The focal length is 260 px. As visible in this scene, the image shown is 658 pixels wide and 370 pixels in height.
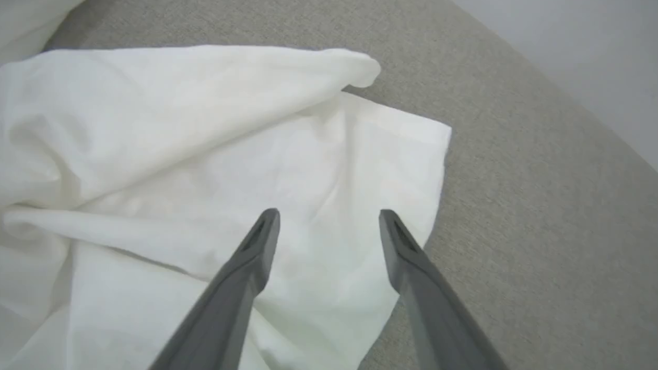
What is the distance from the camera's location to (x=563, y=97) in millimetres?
215

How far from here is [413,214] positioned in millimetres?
156

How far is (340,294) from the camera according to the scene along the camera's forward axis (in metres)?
0.14

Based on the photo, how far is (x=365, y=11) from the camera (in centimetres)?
20.6

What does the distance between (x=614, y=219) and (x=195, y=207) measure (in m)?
0.30

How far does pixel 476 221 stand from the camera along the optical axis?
0.540ft

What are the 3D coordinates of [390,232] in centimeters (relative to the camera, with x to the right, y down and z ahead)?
(2.3, 1.8, 9.5)

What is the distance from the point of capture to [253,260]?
8.1 centimetres

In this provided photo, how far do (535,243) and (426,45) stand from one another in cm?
16.6

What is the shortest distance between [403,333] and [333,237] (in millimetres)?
69

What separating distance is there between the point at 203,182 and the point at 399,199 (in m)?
0.12

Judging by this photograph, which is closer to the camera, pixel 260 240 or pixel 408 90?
pixel 260 240

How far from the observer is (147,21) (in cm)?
17.3

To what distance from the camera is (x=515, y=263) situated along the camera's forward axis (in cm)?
16.0

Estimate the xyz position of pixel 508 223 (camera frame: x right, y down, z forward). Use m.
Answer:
(0.120, 0.025, 0.167)

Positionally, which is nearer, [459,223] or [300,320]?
[300,320]

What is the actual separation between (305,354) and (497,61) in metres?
0.26

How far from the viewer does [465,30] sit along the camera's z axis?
220mm

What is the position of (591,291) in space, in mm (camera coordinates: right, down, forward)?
(181, 73, 162)

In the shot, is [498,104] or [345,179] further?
[498,104]

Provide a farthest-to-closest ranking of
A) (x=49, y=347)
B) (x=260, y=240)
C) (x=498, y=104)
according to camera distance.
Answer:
(x=498, y=104), (x=49, y=347), (x=260, y=240)

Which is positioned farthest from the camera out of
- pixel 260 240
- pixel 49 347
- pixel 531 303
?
pixel 531 303

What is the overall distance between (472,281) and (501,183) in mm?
71
